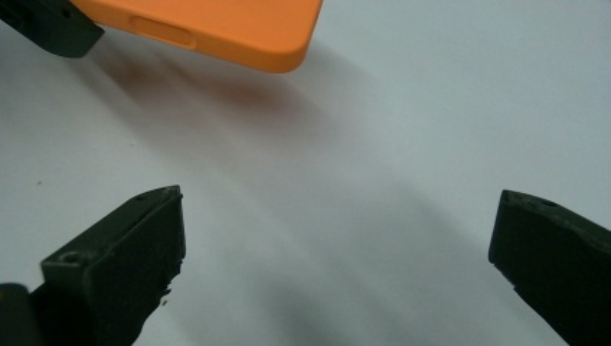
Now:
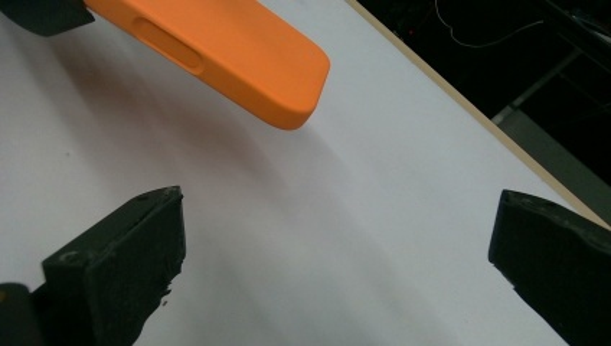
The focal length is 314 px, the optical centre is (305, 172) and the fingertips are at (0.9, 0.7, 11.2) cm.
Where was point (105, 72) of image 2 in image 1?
[140, 66]
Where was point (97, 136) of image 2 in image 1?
[148, 123]
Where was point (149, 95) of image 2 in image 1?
[181, 74]
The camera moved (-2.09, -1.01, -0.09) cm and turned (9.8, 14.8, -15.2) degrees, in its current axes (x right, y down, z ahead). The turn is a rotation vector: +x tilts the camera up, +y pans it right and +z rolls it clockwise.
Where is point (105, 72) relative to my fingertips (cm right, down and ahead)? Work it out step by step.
Match in image 1: (140, 66)
Lens distortion: small
Without the rotation = (140, 66) rotated by (-9.8, -14.8, 15.2) degrees = (66, 55)
Disparity in x = 66 - 105 = -39 px
Pixels from centre = 66 - 305 = -239 px
Depth = (focal length × move right - pixels from centre × move ahead) / disparity = (314 × (-2.09) - (-239) × (-0.09)) / (-39) = (-656.26 - 21.51) / (-39) = -677.77 / (-39) = 17.4 cm
Right of the camera = (x - centre x) × depth / focal length = (105 - 305) × 17.4 / 314 = -11.1 cm
Down from the camera = (y - centre y) × depth / focal length = (72 - 172) × 17.4 / 314 = -5.5 cm
From the fingertips = (right, down, depth) - fingertips = (-11.1, -5.5, 17.4) - (0.9, 0.7, 11.2) = (-12.0, -6.2, 6.2) cm
Between the fingers? no
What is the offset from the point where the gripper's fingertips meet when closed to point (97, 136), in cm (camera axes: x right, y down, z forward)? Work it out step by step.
Match in image 1: (148, 123)
Lens distortion: small
Without the rotation = (148, 123) rotated by (-9.8, -14.8, 15.2) degrees = (51, 116)
Disparity in x = 51 - 97 = -46 px
Pixels from centre = 51 - 305 = -254 px
Depth = (focal length × move right - pixels from centre × move ahead) / disparity = (314 × (-2.09) - (-254) × (-0.09)) / (-46) = (-656.26 - 22.86) / (-46) = -679.12 / (-46) = 14.8 cm
Right of the camera = (x - centre x) × depth / focal length = (97 - 305) × 14.8 / 314 = -9.8 cm
Down from the camera = (y - centre y) × depth / focal length = (136 - 172) × 14.8 / 314 = -1.7 cm
From the fingertips = (right, down, depth) - fingertips = (-9.8, -1.7, 14.8) - (0.9, 0.7, 11.2) = (-10.7, -2.4, 3.6) cm
Between the fingers? no
